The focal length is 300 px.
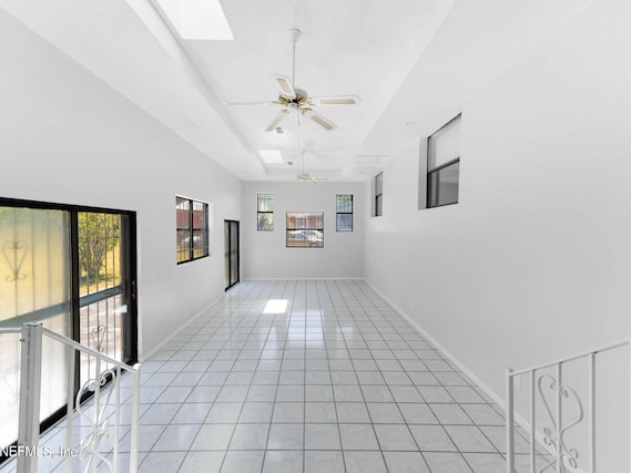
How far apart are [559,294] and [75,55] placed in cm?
411

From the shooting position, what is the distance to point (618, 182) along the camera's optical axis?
174cm

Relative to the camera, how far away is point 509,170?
2635 millimetres

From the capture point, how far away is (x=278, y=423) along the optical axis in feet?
8.34

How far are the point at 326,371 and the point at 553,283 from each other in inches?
92.8

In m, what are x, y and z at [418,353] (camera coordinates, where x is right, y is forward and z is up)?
(1.33, 3.95, -1.52)

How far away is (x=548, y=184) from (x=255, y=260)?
319 inches

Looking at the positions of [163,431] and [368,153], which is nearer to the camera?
[163,431]

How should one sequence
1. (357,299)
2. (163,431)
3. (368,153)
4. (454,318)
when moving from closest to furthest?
(163,431) < (454,318) < (368,153) < (357,299)

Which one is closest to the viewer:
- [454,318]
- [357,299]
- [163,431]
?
[163,431]

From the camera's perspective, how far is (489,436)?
7.93ft

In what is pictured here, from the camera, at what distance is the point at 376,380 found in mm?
3273

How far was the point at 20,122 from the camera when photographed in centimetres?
202

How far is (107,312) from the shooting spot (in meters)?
3.22

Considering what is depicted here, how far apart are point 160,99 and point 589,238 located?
3.93m

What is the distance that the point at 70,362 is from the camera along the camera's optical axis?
1406mm

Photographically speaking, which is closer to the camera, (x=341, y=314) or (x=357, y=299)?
(x=341, y=314)

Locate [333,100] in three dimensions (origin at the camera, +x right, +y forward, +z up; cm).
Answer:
(15, 260, 117)

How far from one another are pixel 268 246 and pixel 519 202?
7.60 meters

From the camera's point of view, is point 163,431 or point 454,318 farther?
point 454,318

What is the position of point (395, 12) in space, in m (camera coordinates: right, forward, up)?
(0.59, 2.25, 1.66)

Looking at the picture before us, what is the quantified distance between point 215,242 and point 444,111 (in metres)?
4.94

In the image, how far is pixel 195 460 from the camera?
7.04 ft
